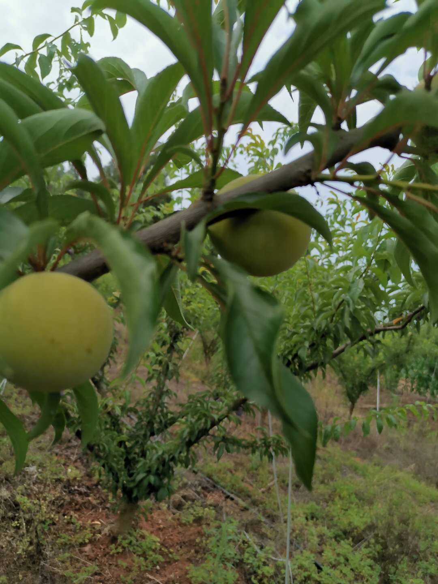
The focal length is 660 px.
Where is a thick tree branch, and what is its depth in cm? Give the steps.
Location: (260, 184)
Endpoints: (62, 271), (396, 131)
Span in the image = sqrt((396 - 62)**2 + (271 - 131)**2) = 362 px
True span ~ 19.8 cm
Depth = focal length * true span / span in the image = 660 * 19.8 / 362 = 36.1 cm
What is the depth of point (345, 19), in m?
0.323
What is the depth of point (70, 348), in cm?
31.3
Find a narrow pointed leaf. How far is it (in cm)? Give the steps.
Location: (127, 277)
Endpoints: (95, 216), (149, 342)
Span in the image = sqrt((149 - 95)**2 + (342 - 216)**2) = 137 px
True span ~ 5.2 cm
Depth = focal length * true span / span in the image = 660 * 5.2 / 137 = 25.1 cm
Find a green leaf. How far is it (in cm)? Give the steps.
Location: (250, 335)
Endpoints: (233, 266), (275, 415)
Span in the image = sqrt((275 - 233)**2 + (415 - 266)**2) = 155 px
True span ~ 6.6 cm
Depth = focal length * true span / span in the image = 660 * 6.6 / 155 = 28.1 cm
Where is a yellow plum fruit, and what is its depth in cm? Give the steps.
Location: (260, 237)
Endpoints: (213, 224), (303, 253)
Span in the image = sqrt((303 - 213)**2 + (253 - 224)**2) = 95 px
True span ~ 5.4 cm
Depth = focal length * true span / span in the image = 660 * 5.4 / 95 = 37.5 cm
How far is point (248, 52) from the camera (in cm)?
33.5
